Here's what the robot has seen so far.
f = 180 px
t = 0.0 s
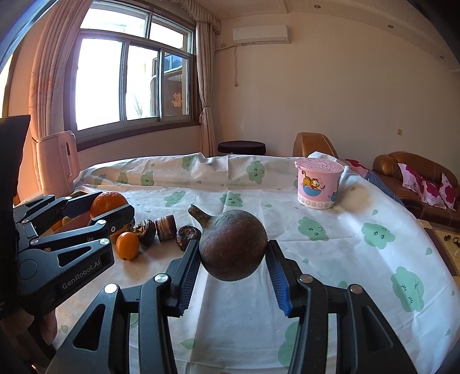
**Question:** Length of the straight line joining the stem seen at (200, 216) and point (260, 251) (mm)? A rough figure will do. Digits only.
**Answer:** 45

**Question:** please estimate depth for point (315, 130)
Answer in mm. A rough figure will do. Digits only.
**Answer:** 2057

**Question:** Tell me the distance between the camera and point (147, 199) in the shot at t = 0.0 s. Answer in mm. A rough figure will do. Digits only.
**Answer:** 363

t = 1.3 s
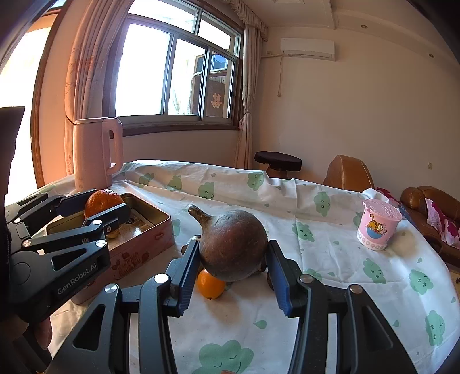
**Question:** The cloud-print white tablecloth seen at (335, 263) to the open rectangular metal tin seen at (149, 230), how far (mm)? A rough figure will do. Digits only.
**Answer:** 294

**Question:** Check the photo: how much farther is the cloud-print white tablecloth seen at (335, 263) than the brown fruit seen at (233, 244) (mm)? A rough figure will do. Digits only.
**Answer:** 149

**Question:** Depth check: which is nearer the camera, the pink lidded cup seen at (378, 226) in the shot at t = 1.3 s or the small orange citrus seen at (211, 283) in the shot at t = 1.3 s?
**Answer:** small orange citrus

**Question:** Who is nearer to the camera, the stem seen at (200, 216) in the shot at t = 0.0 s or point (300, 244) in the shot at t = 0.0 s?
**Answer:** stem seen at (200, 216) in the shot at t = 0.0 s

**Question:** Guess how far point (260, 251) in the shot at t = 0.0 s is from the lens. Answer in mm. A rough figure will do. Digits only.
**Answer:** 101

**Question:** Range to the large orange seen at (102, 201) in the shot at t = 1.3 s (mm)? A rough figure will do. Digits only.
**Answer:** 133

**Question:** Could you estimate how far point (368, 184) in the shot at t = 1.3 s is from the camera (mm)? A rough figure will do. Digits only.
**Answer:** 986

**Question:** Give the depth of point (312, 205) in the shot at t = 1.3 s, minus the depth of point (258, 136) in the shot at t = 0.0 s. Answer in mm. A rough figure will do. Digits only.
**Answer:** -1990

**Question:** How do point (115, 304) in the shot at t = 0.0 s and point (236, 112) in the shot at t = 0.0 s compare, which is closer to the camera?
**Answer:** point (115, 304) in the shot at t = 0.0 s

